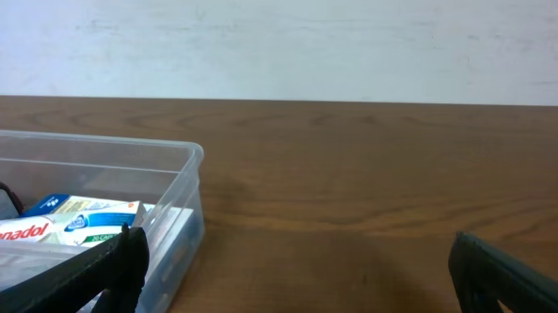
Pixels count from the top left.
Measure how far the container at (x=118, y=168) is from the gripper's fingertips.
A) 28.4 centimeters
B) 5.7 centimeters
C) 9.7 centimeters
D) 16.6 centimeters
A) 28.4 centimeters
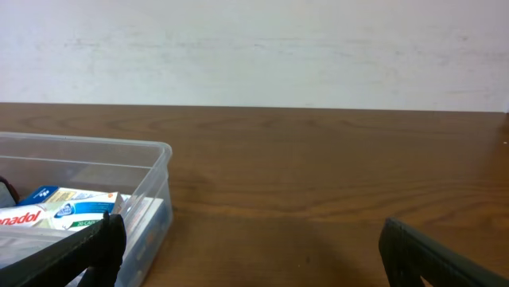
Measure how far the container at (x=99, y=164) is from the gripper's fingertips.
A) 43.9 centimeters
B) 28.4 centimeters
B) 28.4 centimeters
